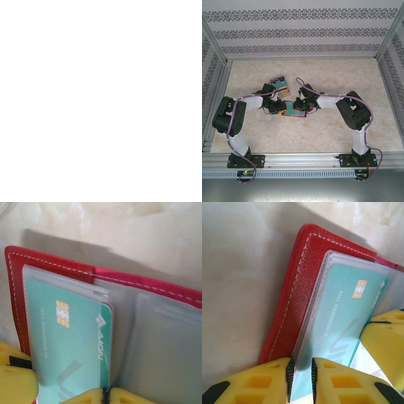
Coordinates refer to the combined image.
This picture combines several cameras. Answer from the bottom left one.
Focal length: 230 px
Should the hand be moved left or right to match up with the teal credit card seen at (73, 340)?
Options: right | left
left
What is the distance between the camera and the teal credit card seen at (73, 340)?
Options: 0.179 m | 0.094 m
0.094 m
